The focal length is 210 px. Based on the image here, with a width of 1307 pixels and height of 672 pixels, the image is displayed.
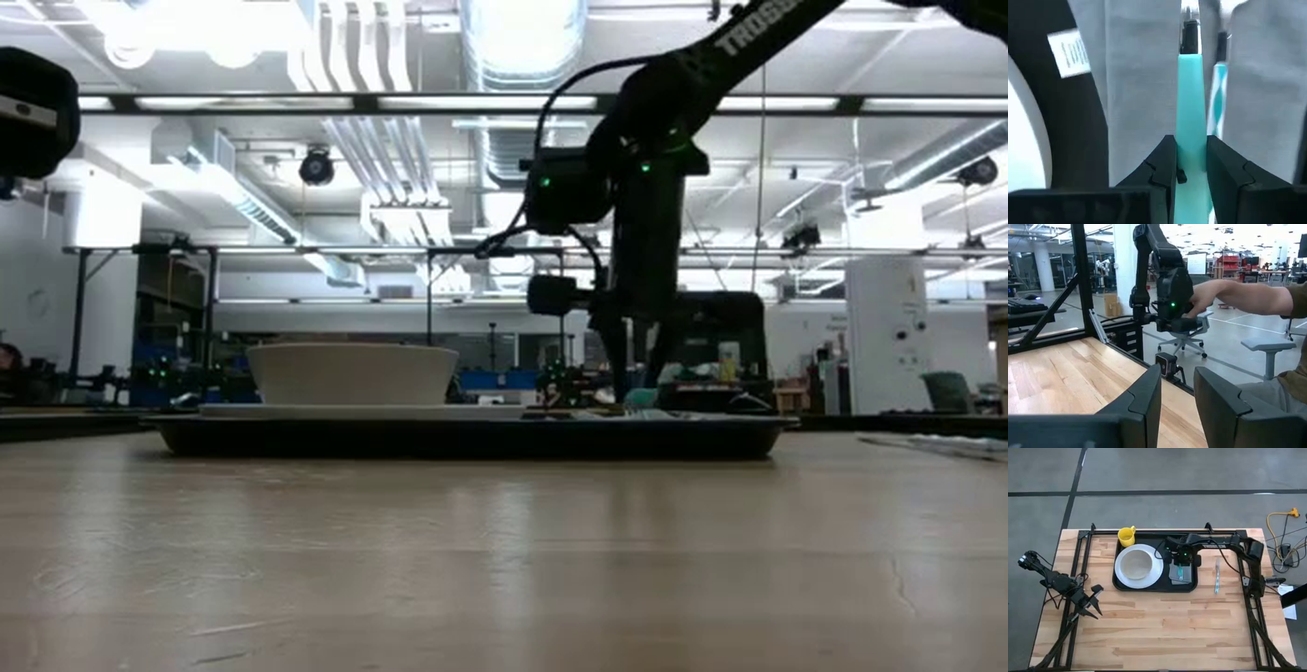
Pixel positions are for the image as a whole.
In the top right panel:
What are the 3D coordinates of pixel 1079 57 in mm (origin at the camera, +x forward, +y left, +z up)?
(137, 50, 35)

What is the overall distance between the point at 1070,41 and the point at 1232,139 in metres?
0.122

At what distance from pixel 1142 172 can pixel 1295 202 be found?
4.5cm

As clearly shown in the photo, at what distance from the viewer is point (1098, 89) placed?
0.141 metres

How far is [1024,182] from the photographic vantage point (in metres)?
0.159

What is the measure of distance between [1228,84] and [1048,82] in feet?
0.392

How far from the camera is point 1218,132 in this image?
129mm

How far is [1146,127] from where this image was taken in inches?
5.57

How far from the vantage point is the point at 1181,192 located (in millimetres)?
97

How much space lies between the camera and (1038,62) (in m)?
0.144

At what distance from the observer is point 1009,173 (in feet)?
0.526

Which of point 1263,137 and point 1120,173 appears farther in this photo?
point 1120,173

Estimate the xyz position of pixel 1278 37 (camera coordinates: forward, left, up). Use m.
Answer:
(0.113, -0.070, 0.043)

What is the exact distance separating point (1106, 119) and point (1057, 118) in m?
0.038

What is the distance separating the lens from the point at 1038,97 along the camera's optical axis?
0.498 feet

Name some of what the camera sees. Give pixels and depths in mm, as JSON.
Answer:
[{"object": "teal-handled utensil", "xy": [1217, 93], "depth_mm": 122}, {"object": "napkin", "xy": [1138, 74], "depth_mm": 134}]

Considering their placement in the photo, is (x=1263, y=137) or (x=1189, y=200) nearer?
(x=1189, y=200)

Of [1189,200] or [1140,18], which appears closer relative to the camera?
[1189,200]
